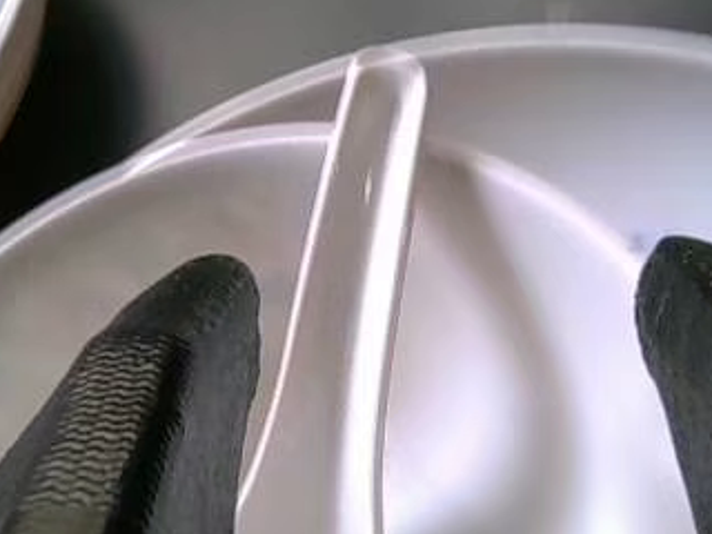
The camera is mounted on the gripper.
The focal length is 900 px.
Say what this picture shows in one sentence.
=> A close-up from a gripper's camera shows a pale, glossy utensil handle lying across whitish round dishes, with a black gripper finger on either side.
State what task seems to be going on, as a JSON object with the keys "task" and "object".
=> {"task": "reaching to grasp or having just released a utensil", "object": "pale utensil with a long handle"}
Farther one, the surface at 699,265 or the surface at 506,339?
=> surface at 506,339
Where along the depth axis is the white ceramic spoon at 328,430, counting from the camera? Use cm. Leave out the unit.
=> 13.2
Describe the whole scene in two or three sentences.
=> Two black gripper fingers, the left one with a wavy-ridged patch, reach in over whitish round dishes that appear to be stacked or overlapping. A pale, shiny utensil handle runs up between the fingers and over the rims of the dishes. The surface behind is grey, with a dark area and the edge of another pale object at the upper left.
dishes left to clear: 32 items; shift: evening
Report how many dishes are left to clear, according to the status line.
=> 32 items
